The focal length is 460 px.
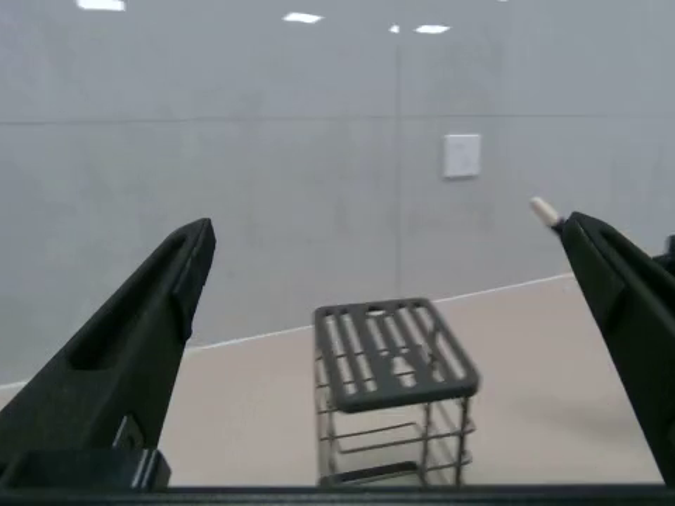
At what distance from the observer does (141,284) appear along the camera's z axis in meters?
0.101

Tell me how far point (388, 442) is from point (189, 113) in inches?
22.15

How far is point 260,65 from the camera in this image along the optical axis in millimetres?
750

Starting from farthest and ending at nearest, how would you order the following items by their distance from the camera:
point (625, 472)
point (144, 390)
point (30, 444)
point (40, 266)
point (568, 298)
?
1. point (568, 298)
2. point (40, 266)
3. point (625, 472)
4. point (144, 390)
5. point (30, 444)

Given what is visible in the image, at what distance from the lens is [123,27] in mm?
660

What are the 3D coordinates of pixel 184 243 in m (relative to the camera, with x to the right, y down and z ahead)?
(-0.038, -0.002, 0.116)

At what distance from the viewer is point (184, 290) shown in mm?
108

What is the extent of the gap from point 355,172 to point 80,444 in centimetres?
81.9

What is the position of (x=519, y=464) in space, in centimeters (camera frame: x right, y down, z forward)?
(21.1, 24.5, 51.3)

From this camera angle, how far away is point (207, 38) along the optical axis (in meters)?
0.708

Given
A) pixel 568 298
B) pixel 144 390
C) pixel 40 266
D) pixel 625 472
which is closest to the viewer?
pixel 144 390

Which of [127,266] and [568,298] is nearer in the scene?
[127,266]

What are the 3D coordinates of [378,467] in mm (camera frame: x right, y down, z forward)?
(47, 241, 506)

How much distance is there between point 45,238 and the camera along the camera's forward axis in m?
0.680

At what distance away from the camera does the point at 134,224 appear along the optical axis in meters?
0.726

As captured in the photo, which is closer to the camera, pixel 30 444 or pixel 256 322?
pixel 30 444

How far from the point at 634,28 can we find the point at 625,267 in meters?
1.237

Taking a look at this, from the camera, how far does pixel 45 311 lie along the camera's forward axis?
701 millimetres

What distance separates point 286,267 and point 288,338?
129 mm

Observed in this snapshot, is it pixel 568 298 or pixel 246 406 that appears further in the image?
pixel 568 298

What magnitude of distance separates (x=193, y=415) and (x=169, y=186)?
352 millimetres

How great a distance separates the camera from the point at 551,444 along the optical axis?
545 mm

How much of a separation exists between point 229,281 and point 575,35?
89.0 cm
